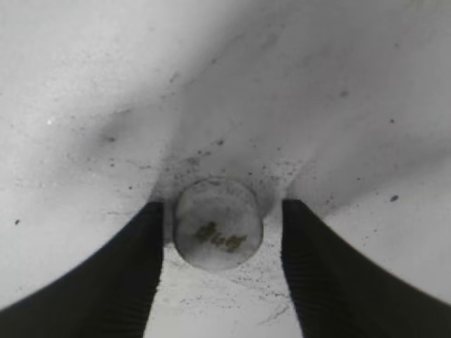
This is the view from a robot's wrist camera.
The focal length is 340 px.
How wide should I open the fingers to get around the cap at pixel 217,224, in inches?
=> 1 inch
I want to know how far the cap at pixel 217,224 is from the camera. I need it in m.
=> 0.10 meters
